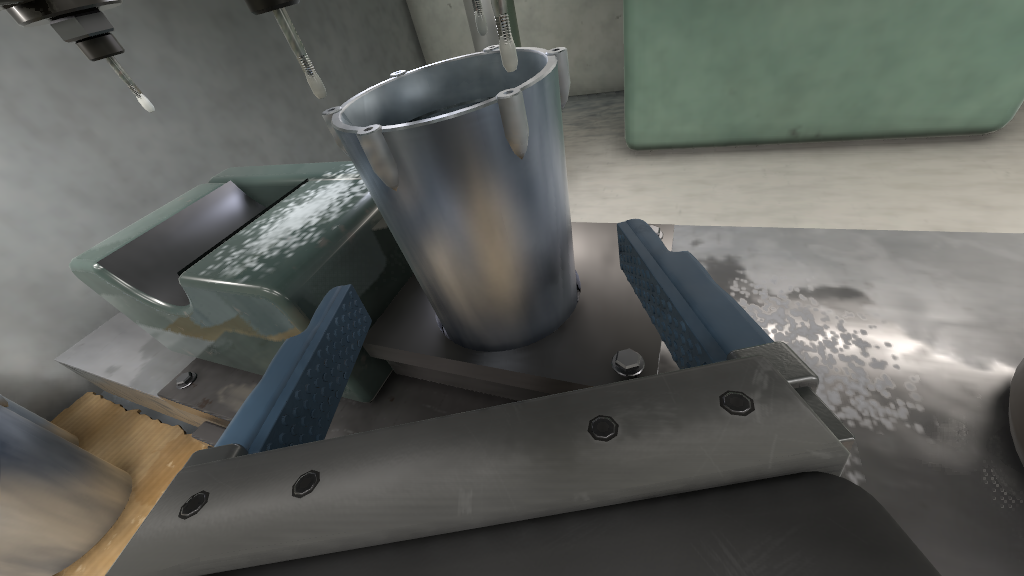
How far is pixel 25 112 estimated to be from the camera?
37.2 centimetres

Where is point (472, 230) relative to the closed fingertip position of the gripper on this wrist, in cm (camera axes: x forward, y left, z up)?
(-1.6, 0.4, 1.5)

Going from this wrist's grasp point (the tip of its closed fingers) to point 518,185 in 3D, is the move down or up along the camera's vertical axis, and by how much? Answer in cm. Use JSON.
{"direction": "up", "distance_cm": 3.0}

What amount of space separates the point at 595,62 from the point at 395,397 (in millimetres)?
806

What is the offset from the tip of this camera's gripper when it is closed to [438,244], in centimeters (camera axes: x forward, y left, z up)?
(-1.0, 1.8, 1.1)

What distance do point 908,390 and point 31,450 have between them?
1.729 feet

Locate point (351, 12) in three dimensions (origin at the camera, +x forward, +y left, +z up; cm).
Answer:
(70.7, 29.6, 50.8)

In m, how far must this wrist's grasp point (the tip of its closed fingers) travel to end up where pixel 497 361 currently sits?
0.048

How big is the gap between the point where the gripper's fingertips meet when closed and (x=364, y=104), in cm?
8.8

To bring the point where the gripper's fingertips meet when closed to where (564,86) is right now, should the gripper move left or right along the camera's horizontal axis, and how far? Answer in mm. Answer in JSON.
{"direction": "right", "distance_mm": 30}

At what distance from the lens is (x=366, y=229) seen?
0.685 ft

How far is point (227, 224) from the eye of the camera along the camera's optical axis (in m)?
0.279

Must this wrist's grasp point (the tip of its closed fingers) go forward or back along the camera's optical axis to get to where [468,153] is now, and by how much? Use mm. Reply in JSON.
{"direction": "back", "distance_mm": 35}

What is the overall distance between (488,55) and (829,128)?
1.709ft

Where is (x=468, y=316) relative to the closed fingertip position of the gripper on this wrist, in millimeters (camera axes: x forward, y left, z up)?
(18, 10, -18)

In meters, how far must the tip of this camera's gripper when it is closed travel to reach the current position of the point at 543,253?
0.025

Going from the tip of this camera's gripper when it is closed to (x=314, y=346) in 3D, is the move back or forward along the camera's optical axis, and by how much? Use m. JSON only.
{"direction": "back", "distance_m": 0.033}

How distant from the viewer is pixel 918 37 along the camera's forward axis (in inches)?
15.73

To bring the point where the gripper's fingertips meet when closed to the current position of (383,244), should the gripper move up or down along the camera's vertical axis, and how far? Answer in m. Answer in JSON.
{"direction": "up", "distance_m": 0.020}

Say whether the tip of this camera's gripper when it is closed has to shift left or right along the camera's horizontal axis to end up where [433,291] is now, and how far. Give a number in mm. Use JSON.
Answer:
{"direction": "left", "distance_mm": 25}
